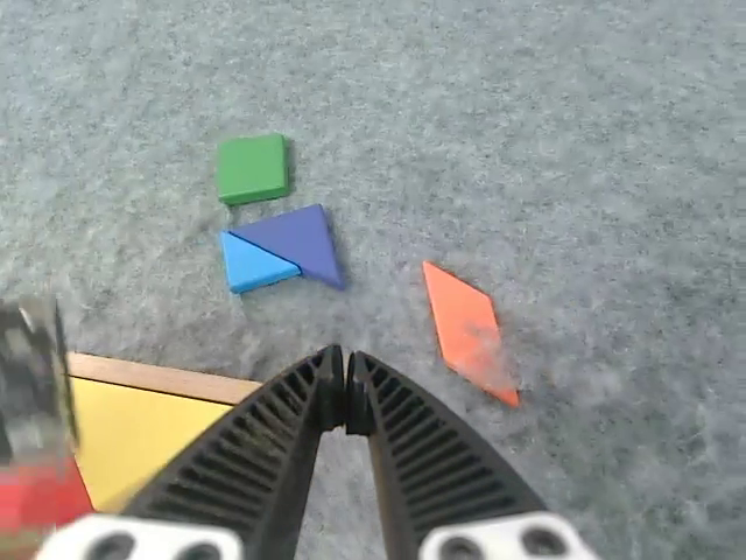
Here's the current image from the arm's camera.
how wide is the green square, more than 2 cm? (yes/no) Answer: yes
